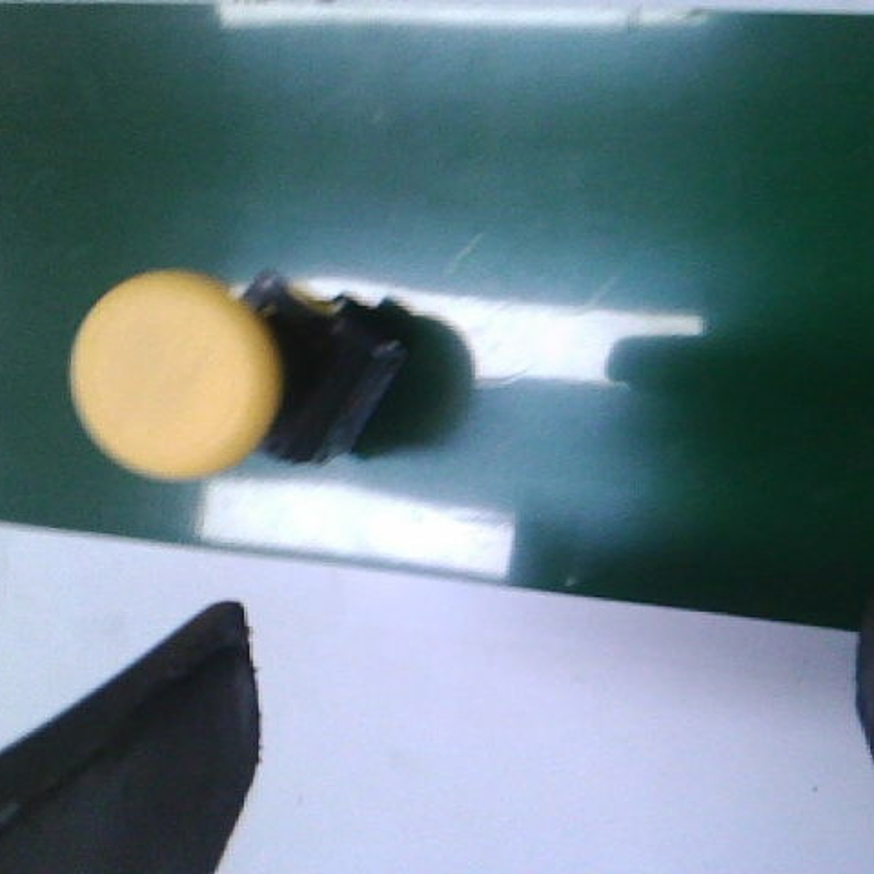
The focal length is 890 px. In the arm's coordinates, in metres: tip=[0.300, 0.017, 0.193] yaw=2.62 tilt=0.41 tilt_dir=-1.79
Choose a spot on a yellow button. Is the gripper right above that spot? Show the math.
Yellow button: pixel (177, 377)
Going straight down, the gripper lands at: (624, 555)
Offset right in the image ≈ -0.080 m
Offset up in the image ≈ 0.043 m
Image right, in the arm's axes = (cos(yaw), sin(yaw)) = (cos(2.62), sin(2.62)) = (-0.867, 0.498)
Image up, in the arm's axes = (-sin(yaw), cos(yaw)) = (-0.498, -0.867)
Move = offset right × image right + offset up × image up = -0.080 × (-0.867, 0.498) + 0.043 × (-0.498, -0.867) = (0.048, -0.077) m
Goal = tip + move = (0.300, 0.017) + (0.048, -0.077) = (0.348, -0.060) m
Length of the move = √(0.048² + (-0.077)²) = 0.091 m
Lined up (within 0.02 m)? 0.091 ≥ 0.02, so no
